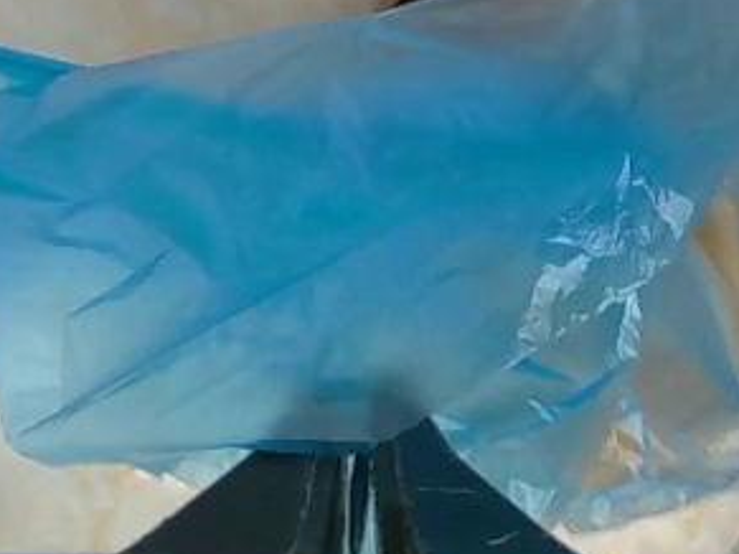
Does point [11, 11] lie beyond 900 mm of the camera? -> no
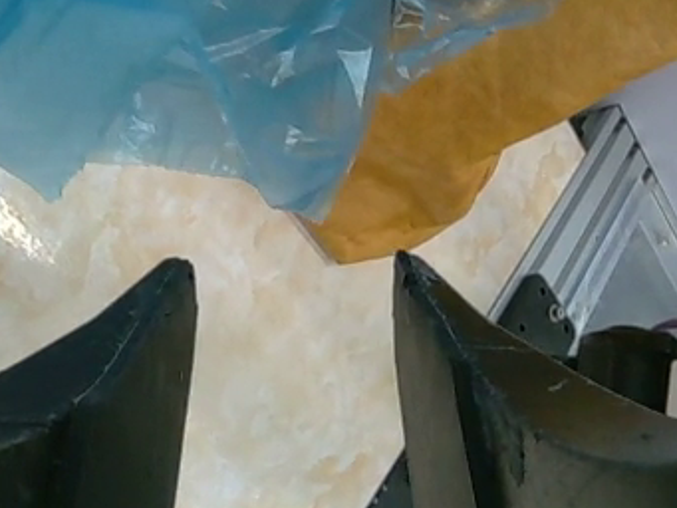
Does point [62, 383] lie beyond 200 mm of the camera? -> no
